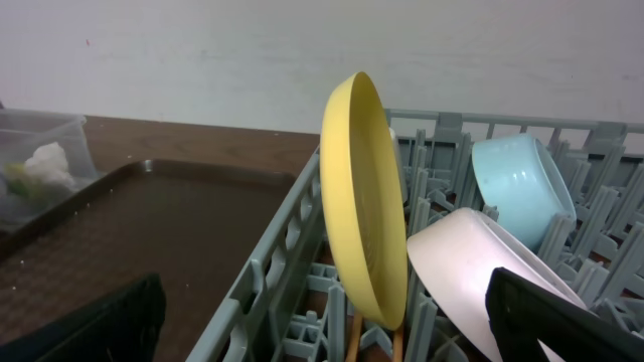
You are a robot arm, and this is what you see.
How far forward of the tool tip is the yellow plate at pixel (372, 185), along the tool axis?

about 8.1 inches

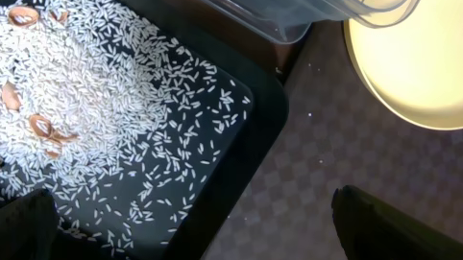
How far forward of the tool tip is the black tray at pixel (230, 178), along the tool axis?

about 4.4 inches

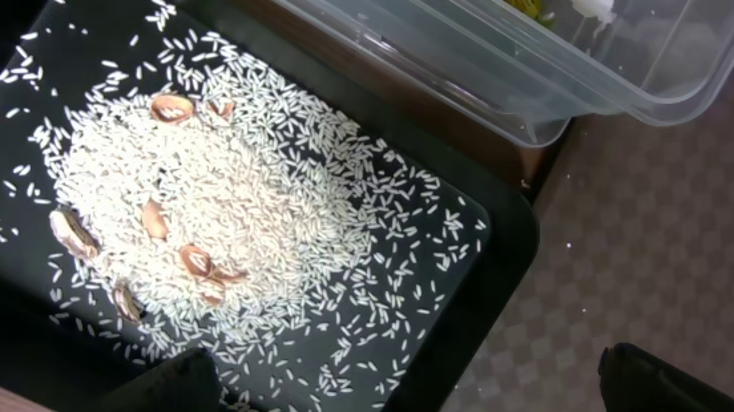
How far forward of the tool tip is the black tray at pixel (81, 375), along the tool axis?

about 3.2 inches

